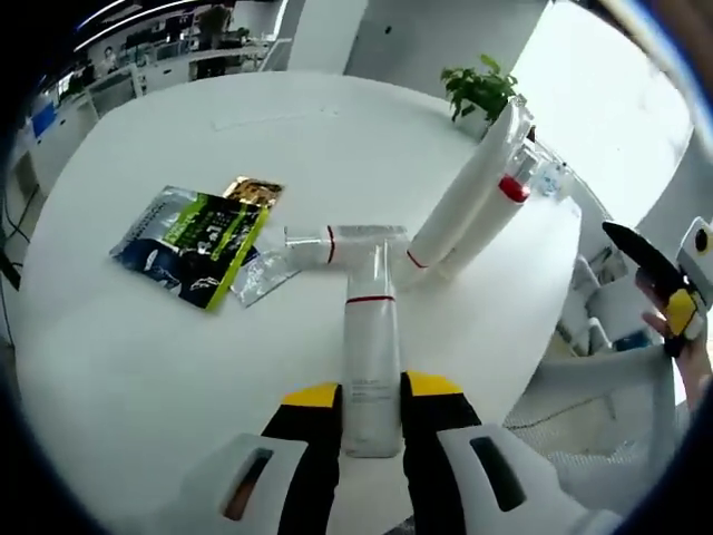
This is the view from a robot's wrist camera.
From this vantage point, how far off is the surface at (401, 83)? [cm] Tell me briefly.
The estimated depth of the surface at (401, 83) from the camera is 222.2 cm.
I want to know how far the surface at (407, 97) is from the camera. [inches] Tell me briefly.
The depth of the surface at (407, 97) is 33.1 in.
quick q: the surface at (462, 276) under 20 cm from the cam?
no
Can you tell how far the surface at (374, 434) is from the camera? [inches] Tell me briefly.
Relative to the camera, the surface at (374, 434) sits at a depth of 3.3 in.
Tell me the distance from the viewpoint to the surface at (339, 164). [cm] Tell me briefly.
From where the picture was taken, the surface at (339, 164) is about 32.5 cm away.
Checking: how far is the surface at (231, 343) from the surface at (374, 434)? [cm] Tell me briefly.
A string stretched from the surface at (231, 343) to the surface at (374, 434) would measure 12.7 cm.
